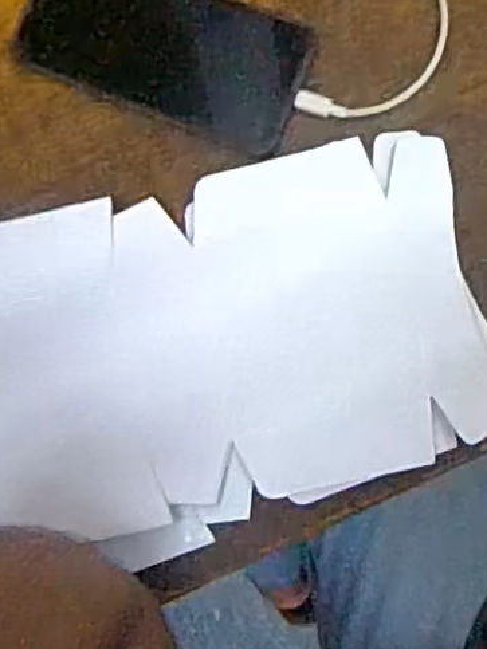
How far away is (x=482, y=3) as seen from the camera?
0.44 m

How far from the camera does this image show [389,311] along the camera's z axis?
42.9cm

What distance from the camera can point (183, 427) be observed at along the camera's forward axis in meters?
0.44

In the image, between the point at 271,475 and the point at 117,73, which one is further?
the point at 117,73

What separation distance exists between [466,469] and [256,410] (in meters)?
0.15

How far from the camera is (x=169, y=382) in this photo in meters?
0.44

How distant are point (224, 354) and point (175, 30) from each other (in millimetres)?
187

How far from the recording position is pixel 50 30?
0.48 meters

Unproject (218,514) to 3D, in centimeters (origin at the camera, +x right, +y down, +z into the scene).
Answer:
(-1.4, 10.2, 43.0)

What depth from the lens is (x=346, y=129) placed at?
443 millimetres

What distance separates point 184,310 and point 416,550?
211 millimetres

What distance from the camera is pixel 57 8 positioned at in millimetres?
482

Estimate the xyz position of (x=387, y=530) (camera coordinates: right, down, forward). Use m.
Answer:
(0.090, 0.130, 0.497)

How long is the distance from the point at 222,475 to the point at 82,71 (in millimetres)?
241

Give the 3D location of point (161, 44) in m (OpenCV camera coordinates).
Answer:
(-0.045, -0.158, 0.473)

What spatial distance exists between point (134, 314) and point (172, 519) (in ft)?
0.37

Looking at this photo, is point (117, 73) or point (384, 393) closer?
point (384, 393)

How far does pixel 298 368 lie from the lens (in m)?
0.44

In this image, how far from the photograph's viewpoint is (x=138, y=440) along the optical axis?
442mm

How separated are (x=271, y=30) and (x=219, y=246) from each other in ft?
0.41
